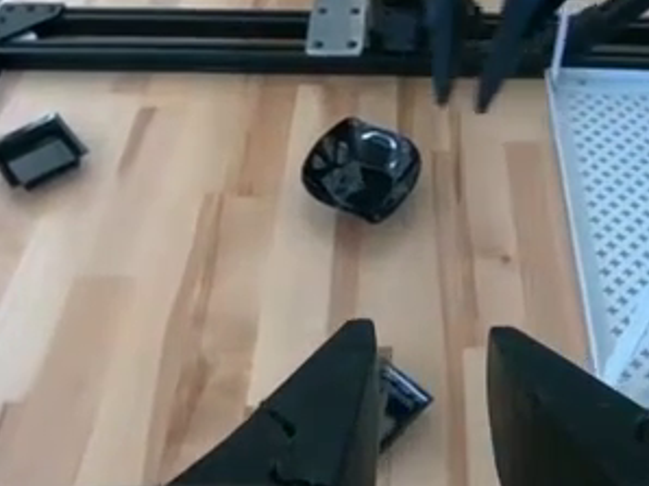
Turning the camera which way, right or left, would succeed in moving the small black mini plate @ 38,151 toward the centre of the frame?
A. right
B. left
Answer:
B
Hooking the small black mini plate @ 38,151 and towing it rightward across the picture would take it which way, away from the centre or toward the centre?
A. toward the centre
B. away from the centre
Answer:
A
